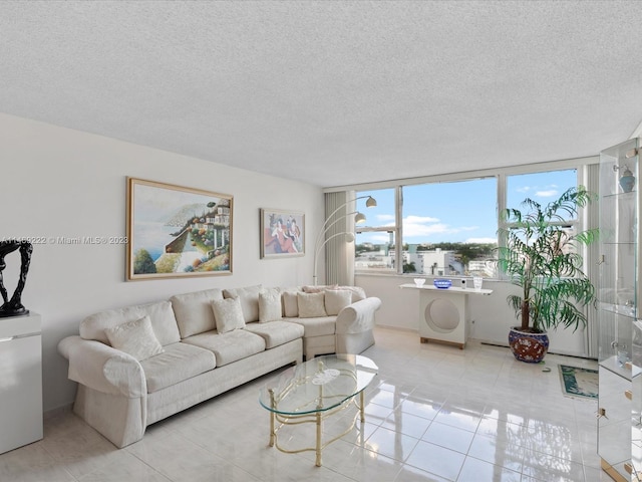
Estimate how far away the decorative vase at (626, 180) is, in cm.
209.4
